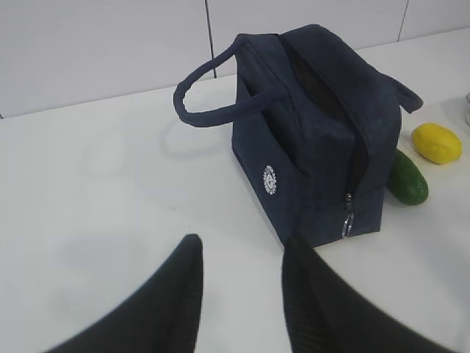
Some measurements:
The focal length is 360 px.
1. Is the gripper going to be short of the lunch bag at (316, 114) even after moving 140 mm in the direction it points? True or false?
True.
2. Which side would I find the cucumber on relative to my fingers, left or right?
Right.
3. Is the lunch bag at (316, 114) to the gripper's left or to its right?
Right.
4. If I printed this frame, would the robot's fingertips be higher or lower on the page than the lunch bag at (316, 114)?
Lower.
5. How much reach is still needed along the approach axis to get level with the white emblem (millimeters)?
298 mm.
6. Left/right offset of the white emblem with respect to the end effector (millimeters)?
Right: 35 mm.
